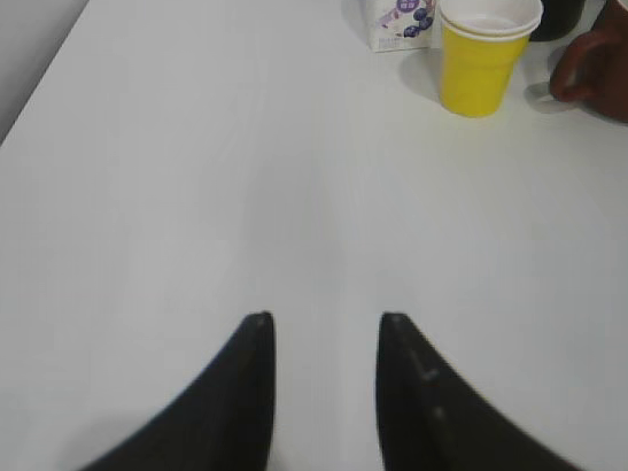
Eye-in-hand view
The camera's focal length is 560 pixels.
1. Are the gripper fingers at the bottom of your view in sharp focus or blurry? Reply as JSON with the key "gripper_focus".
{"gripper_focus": "blurry"}
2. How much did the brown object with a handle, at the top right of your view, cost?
I can't tell its price from a photo.
3. What distance separates the yellow cup at pixel (483,46) from the camera? A rough figure will do.
around 39 cm
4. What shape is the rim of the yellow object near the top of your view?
Round
5. What's the camera's distance to pixel (177,380)? A rough figure will do.
around 31 cm
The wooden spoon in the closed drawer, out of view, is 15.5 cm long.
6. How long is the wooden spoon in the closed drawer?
15.5 cm
